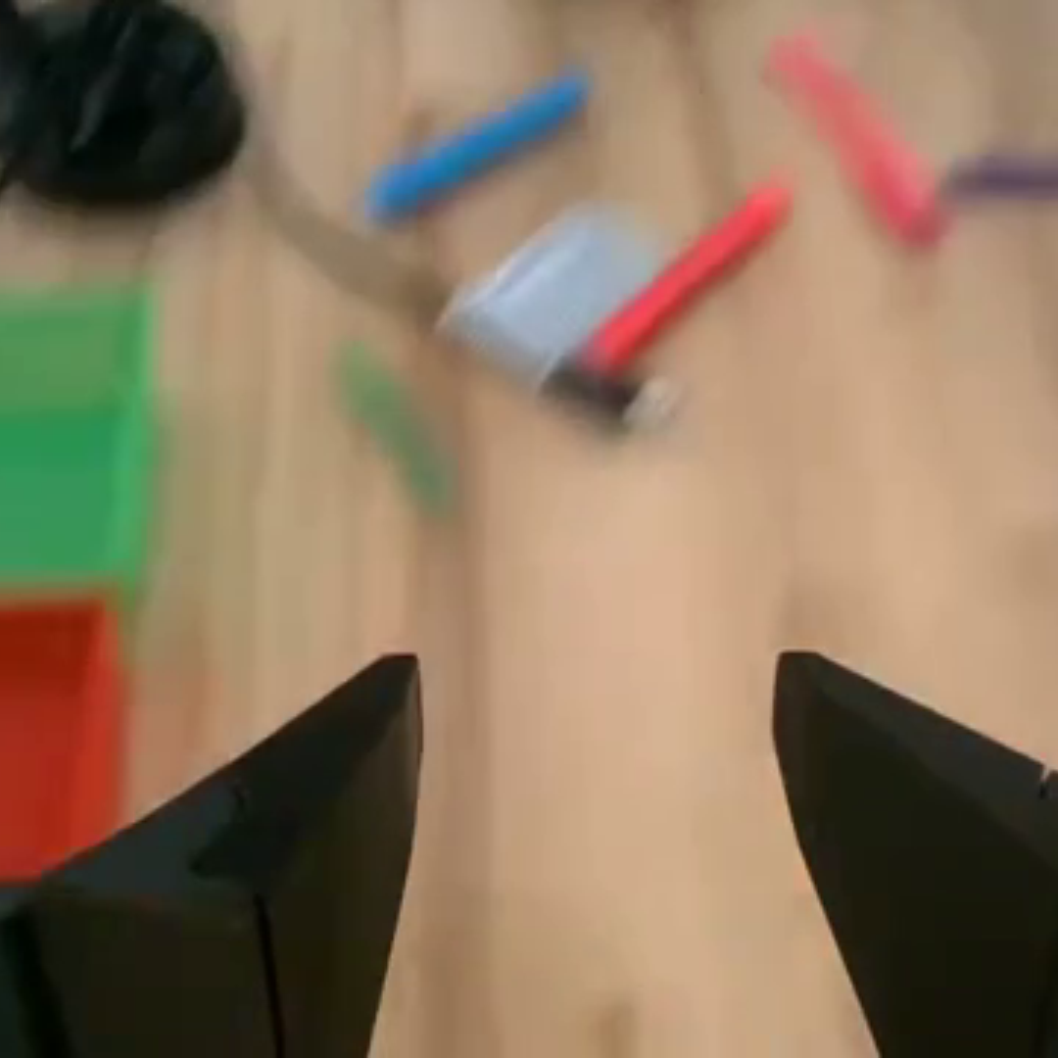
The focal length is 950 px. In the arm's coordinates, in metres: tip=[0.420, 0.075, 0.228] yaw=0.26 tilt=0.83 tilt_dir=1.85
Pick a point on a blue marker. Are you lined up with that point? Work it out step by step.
Blue marker: pixel (424, 177)
Spot straight below the gripper: (569, 916)
Gap right in the image ≈ -0.059 m
Gap up in the image ≈ 0.304 m
Image right, in the arm's axes = (cos(yaw), sin(yaw)) = (cos(0.26), sin(0.26)) = (0.966, 0.257)
Image up, in the arm's axes = (-sin(yaw), cos(yaw)) = (-0.257, 0.966)
Move = gap right · image right + gap up · image up = -0.059 · (0.966, 0.257) + 0.304 · (-0.257, 0.966) = (-0.135, 0.279) m
Target = tip + move = (0.420, 0.075) + (-0.135, 0.279) = (0.285, 0.354) m
Distance to move = √((-0.135)² + 0.279²) = 0.310 m
Lined up (within 0.02 m)? 0.310 ≥ 0.02, so no
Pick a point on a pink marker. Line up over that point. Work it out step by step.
Pink marker: pixel (886, 171)
Spot straight below the gripper: (569, 916)
Gap right in the image ≈ 0.155 m
Gap up in the image ≈ 0.321 m
Image right, in the arm's axes = (cos(yaw), sin(yaw)) = (cos(0.26), sin(0.26)) = (0.966, 0.257)
Image up, in the arm's axes = (-sin(yaw), cos(yaw)) = (-0.257, 0.966)
Move = gap right · image right + gap up · image up = 0.155 · (0.966, 0.257) + 0.321 · (-0.257, 0.966) = (0.067, 0.350) m
Target = tip + move = (0.420, 0.075) + (0.067, 0.350) = (0.487, 0.425) m
Distance to move = √(0.067² + 0.350²) = 0.356 m
Lined up before the move (within 0.02 m)? 0.356 ≥ 0.02, so no
